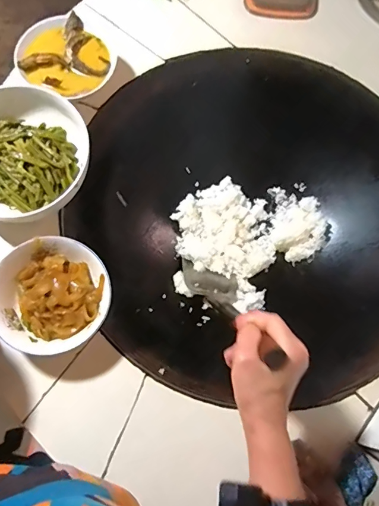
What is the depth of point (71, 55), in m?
0.616
